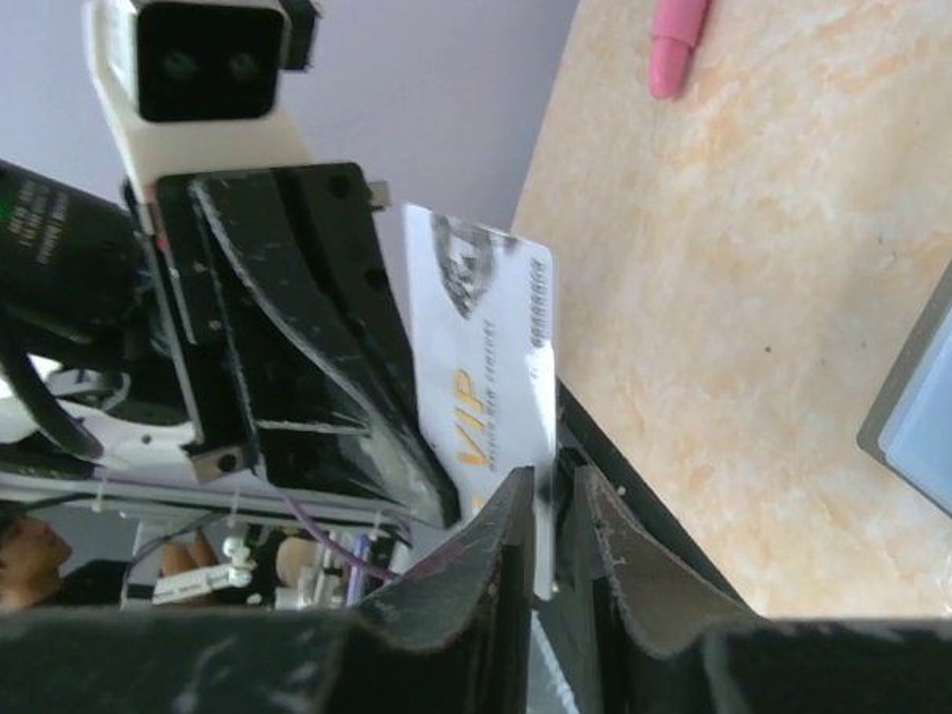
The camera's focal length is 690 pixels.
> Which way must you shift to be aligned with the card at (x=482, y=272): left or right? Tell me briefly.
Hmm, left.
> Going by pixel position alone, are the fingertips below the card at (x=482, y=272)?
Yes.
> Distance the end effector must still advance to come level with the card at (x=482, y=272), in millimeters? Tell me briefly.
Approximately 30 millimetres.
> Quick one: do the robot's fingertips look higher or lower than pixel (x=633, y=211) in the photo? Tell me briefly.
The robot's fingertips are lower in the photo.
